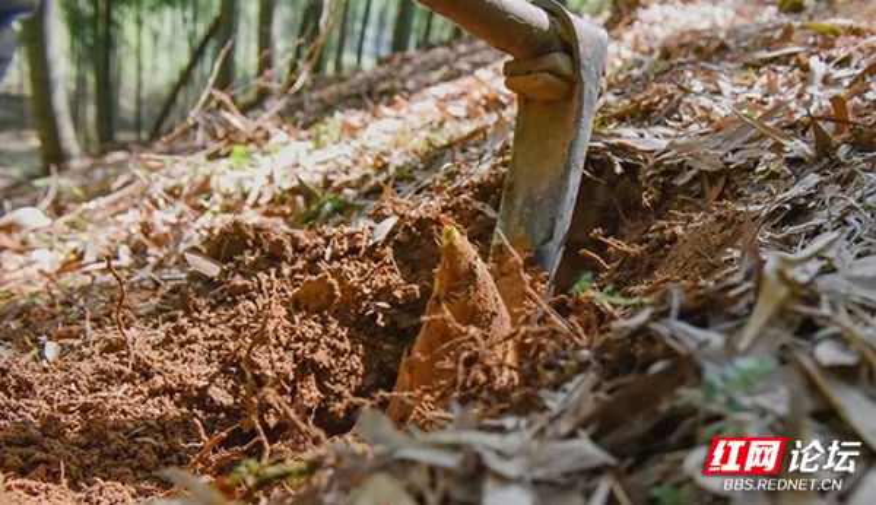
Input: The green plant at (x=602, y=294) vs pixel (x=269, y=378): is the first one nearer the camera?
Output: Yep.
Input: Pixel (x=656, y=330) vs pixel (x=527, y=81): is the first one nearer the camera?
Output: Yep.
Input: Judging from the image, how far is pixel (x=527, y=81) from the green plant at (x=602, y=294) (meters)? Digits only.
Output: 0.50
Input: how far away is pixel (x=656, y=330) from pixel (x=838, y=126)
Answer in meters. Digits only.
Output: 0.85
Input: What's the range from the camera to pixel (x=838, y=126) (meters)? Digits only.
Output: 1.83
